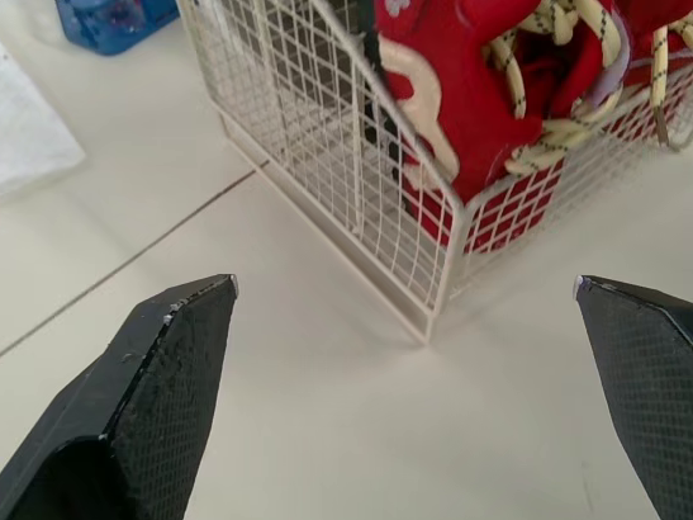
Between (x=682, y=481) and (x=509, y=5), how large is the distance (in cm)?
13.1

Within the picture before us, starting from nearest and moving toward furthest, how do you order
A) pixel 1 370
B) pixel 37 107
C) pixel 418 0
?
pixel 418 0, pixel 1 370, pixel 37 107

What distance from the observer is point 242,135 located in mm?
349

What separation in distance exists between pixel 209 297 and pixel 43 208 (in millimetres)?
301

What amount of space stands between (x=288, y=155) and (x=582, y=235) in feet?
0.635

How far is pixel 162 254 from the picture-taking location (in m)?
0.304

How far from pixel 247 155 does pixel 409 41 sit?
197 millimetres

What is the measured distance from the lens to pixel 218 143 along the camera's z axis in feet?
1.161

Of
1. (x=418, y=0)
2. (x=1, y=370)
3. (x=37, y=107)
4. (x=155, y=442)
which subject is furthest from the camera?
(x=37, y=107)

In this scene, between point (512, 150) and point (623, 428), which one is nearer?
point (623, 428)

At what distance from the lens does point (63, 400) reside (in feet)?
0.206

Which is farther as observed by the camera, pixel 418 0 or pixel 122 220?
pixel 122 220

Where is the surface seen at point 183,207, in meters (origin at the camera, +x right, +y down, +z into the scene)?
(-0.105, -0.034, 0.324)

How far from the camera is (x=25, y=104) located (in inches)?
15.50

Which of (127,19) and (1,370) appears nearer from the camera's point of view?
(1,370)

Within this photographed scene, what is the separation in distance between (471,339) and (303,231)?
4.65 inches

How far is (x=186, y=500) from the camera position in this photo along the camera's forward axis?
0.249 ft

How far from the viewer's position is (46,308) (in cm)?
28.3

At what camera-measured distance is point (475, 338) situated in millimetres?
263

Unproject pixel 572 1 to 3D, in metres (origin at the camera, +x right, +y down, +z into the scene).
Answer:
(0.077, -0.087, 0.165)

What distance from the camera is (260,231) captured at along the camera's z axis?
0.309 metres

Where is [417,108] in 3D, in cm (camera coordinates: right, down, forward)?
(2.6, -5.5, 18.0)

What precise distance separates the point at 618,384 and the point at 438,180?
0.114 meters
